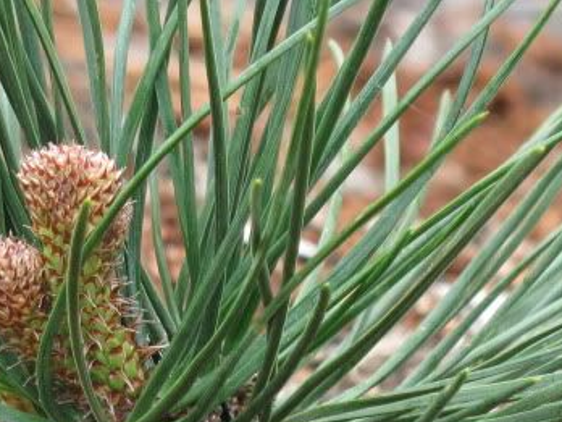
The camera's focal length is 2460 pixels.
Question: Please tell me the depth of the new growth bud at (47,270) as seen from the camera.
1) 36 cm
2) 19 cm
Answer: 1

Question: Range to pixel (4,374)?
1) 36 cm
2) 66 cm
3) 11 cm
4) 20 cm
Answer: 1

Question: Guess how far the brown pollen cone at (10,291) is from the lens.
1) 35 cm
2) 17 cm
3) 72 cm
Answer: 1

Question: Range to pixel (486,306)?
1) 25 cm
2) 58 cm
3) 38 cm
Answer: 3

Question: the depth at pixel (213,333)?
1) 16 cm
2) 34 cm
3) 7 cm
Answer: 2

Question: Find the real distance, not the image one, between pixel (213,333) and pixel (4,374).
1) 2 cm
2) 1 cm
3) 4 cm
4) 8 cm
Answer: 3

